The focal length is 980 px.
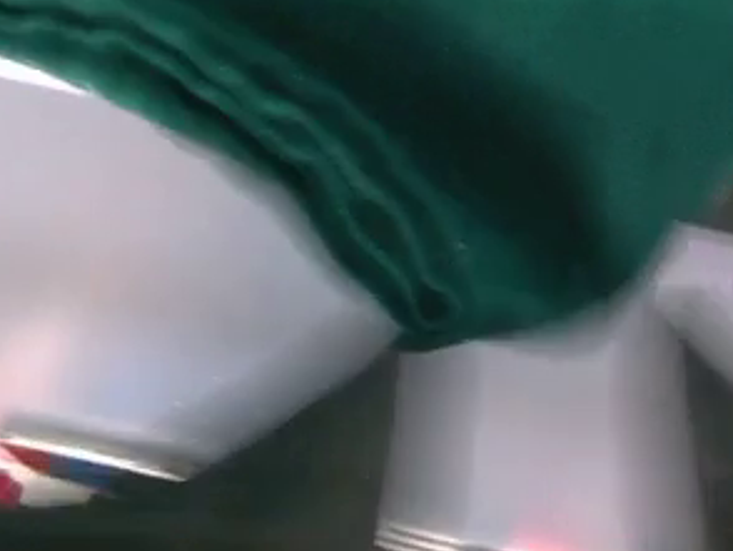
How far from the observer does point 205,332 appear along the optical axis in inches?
18.09

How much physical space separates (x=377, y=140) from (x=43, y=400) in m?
0.466

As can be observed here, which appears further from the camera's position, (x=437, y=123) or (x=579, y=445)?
(x=579, y=445)

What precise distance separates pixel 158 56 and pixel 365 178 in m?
0.048

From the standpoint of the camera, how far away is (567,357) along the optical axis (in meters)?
0.378

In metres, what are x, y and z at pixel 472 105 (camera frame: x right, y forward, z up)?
(0.021, 0.195, 0.034)

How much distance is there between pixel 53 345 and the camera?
0.528m

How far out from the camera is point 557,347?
1.232ft

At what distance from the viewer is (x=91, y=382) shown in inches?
22.31

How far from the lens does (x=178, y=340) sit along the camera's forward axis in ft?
1.568

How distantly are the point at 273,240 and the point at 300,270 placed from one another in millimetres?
21

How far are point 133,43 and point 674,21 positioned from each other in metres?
0.107

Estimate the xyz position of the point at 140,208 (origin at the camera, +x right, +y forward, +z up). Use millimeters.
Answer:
(-78, 364, 24)

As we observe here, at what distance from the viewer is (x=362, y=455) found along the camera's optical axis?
0.115 m

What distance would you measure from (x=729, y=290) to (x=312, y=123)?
16.5 centimetres

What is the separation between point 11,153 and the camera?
0.352m

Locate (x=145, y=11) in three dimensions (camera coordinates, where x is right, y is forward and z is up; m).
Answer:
(-0.043, 0.200, 0.052)

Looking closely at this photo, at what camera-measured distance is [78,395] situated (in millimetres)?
597

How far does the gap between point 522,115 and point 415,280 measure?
0.132 ft
